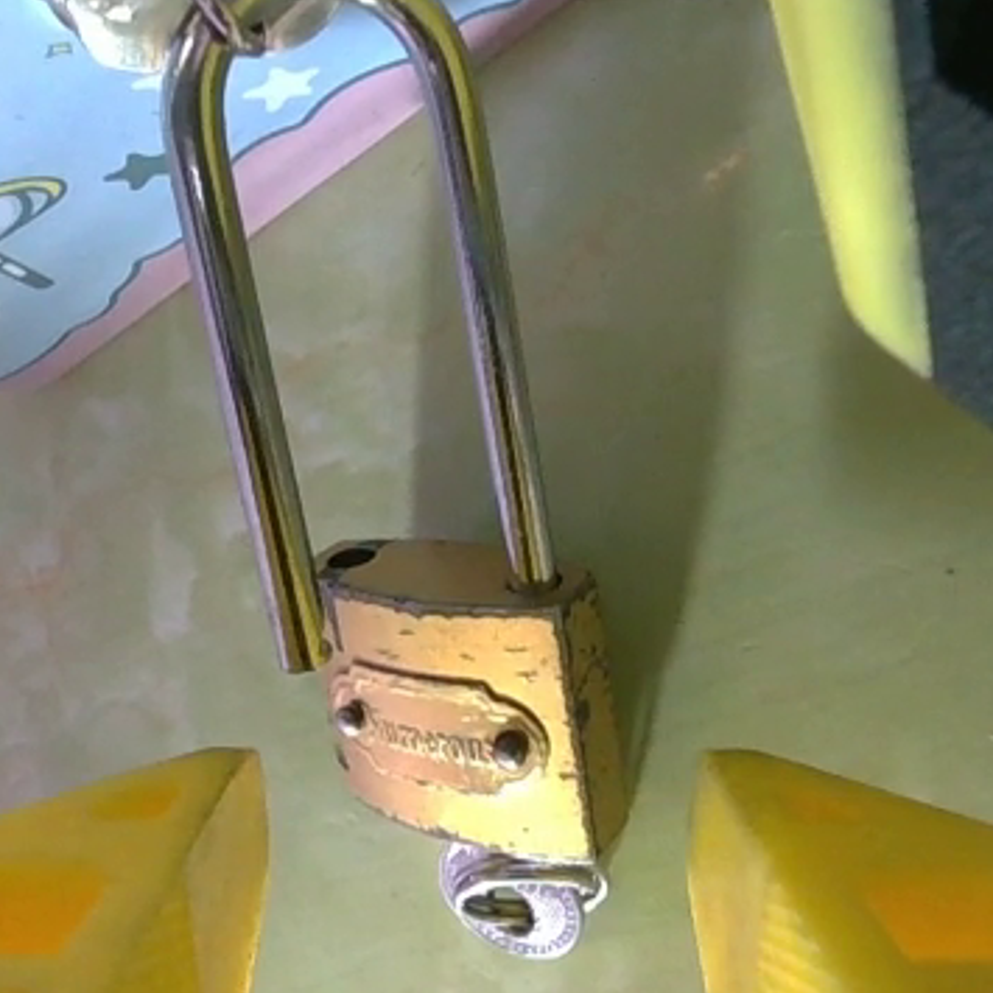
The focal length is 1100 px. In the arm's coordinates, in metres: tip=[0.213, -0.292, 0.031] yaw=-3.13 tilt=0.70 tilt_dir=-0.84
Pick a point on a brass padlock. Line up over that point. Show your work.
Brass padlock: at (468, 717)
Spot straight below the gripper: (474, 737)
Error right in the image ≈ 0.000 m
Error up in the image ≈ 0.002 m
Image right, in the arm's axes = (cos(yaw), sin(yaw)) = (cos(-3.13), sin(-3.13)) = (-1.000, -0.012)
Image up, in the arm's axes = (-sin(yaw), cos(yaw)) = (0.012, -1.000)
Move = error right × image right + error up × image up = 0.000 × (-1.000, -0.012) + 0.002 × (0.012, -1.000) = (0.000, -0.002) m
New position = tip + move = (0.213, -0.292) + (0.000, -0.002) = (0.213, -0.294) m
Distance to move = √(0.000² + (-0.002)²) = 0.002 m
Lined up before the move (within 0.02 m)? 0.002 < 0.02, so yes
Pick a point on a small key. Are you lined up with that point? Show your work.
Small key: at (518, 907)
Spot straight below the gripper: (474, 737)
Error right in the image ≈ -0.002 m
Error up in the image ≈ -0.021 m
Image right, in the arm's axes = (cos(yaw), sin(yaw)) = (cos(-3.13), sin(-3.13)) = (-1.000, -0.012)
Image up, in the arm's axes = (-sin(yaw), cos(yaw)) = (0.012, -1.000)
Move = error right × image right + error up × image up = -0.002 × (-1.000, -0.012) + (-0.021) × (0.012, -1.000) = (0.002, 0.021) m
New position = tip + move = (0.213, -0.292) + (0.002, 0.021) = (0.215, -0.271) m
Distance to move = √(0.002² + 0.021²) = 0.021 m
Lined up (within 0.02 m)? 0.021 ≥ 0.02, so no
